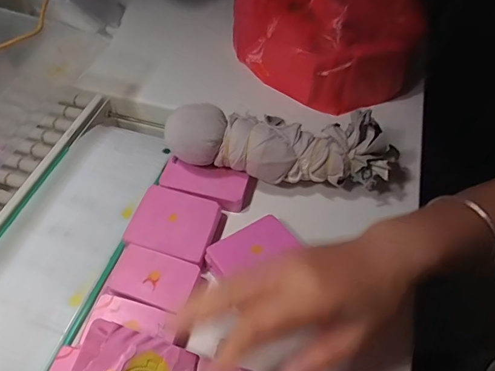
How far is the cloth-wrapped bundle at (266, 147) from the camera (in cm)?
39.3
